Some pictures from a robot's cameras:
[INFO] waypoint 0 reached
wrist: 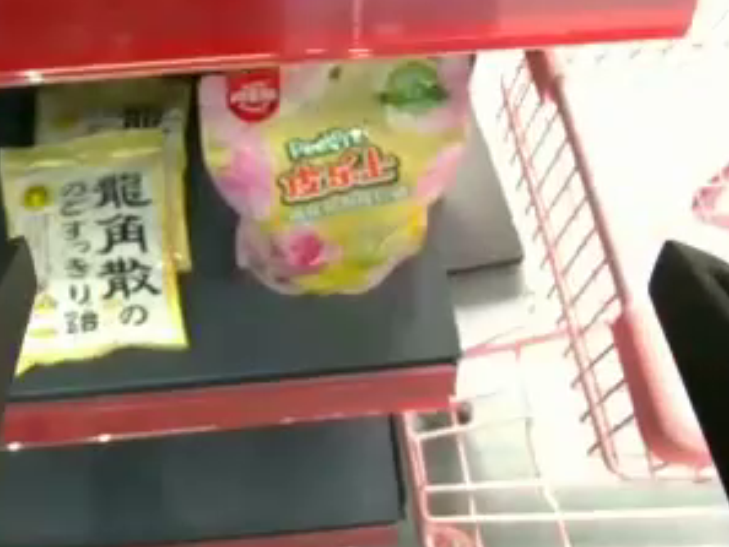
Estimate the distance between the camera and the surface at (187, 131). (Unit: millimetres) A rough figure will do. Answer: 683 millimetres.
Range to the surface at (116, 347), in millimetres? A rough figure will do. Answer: 583 millimetres.
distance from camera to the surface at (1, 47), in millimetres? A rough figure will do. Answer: 232 millimetres.
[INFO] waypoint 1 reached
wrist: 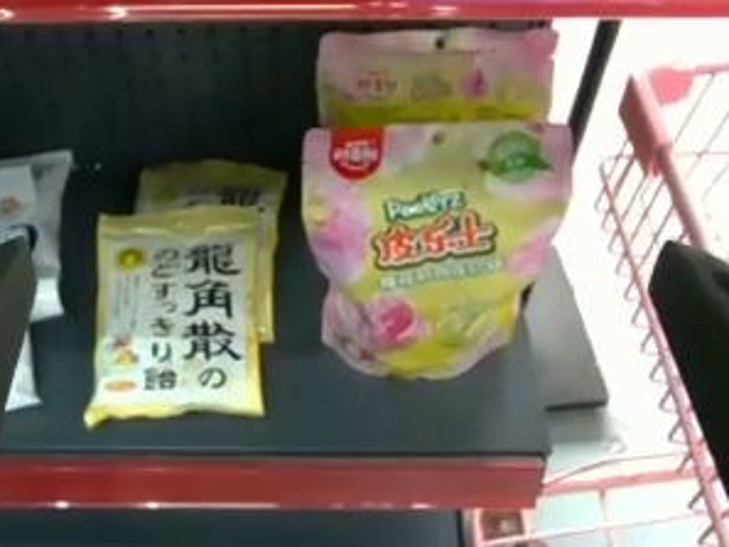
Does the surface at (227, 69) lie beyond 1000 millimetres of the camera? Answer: Nope.
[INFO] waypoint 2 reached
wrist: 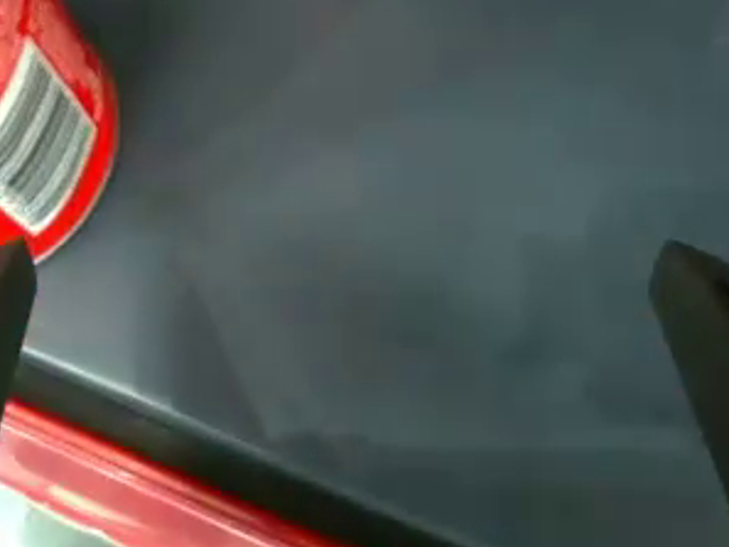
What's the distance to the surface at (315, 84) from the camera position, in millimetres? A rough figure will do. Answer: 172 millimetres.
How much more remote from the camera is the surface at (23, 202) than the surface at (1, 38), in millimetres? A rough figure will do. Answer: 21 millimetres.
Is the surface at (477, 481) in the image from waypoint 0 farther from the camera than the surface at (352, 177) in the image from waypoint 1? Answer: Yep.
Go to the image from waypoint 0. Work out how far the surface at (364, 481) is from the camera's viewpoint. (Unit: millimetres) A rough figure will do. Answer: 960 millimetres.
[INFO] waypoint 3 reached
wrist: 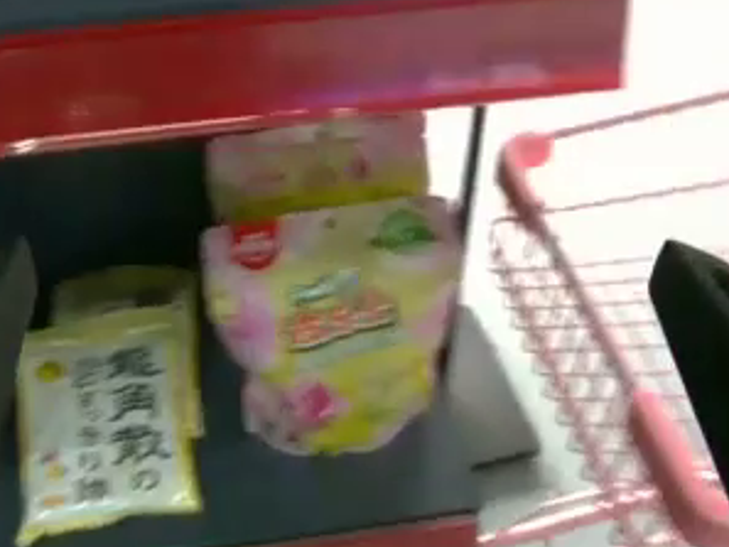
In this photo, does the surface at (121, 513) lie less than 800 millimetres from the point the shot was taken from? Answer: Yep.
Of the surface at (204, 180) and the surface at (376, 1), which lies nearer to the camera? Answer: The surface at (376, 1).
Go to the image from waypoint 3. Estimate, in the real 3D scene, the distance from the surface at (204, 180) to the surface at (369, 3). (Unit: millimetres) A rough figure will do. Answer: 434 millimetres.
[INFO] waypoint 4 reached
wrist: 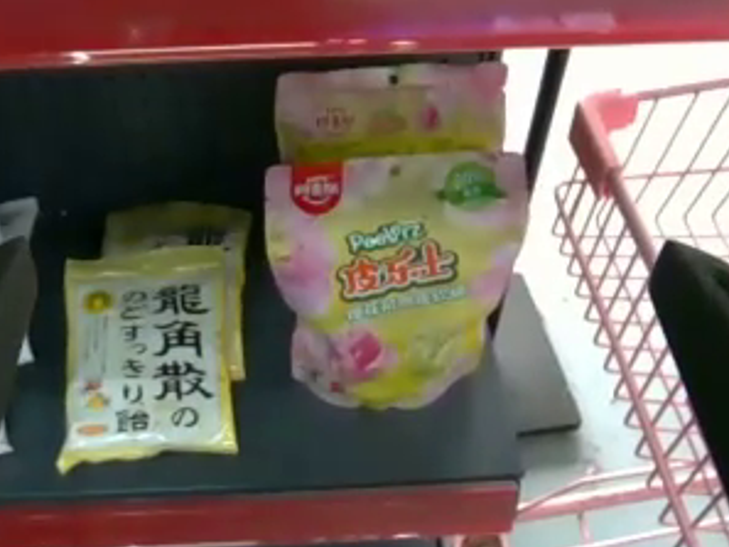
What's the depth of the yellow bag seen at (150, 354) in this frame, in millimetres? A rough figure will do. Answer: 608 millimetres.
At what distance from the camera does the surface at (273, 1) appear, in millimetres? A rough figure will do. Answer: 265 millimetres.
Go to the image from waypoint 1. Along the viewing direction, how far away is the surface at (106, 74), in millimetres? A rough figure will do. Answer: 653 millimetres.
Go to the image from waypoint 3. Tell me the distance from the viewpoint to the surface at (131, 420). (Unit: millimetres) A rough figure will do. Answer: 608 millimetres.
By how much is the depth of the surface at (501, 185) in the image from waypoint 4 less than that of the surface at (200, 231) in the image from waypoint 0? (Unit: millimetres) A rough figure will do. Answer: 110 millimetres.
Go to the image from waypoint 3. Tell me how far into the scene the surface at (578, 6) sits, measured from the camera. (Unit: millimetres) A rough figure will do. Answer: 296 millimetres.
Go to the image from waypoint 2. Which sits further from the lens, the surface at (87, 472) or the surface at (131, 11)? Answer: The surface at (131, 11).
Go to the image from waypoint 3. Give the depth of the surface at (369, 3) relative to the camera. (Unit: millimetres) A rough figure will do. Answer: 282 millimetres.
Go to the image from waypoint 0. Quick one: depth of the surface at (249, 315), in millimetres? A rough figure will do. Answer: 619 millimetres.
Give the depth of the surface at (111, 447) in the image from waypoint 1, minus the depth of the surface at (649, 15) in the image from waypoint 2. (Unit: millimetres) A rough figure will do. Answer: 391 millimetres.
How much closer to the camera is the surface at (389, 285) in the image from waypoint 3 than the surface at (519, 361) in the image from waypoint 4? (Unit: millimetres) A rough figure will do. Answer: 682 millimetres.
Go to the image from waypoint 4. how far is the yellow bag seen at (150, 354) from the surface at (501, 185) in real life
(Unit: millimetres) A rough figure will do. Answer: 288 millimetres.
